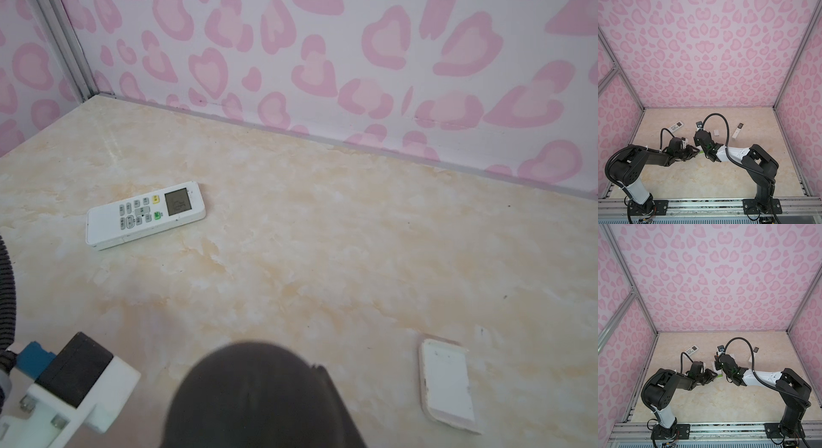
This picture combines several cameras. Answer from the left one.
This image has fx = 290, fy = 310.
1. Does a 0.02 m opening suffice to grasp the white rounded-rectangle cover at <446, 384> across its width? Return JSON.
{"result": false}
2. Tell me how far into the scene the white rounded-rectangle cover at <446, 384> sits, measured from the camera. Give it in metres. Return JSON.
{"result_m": 0.222}
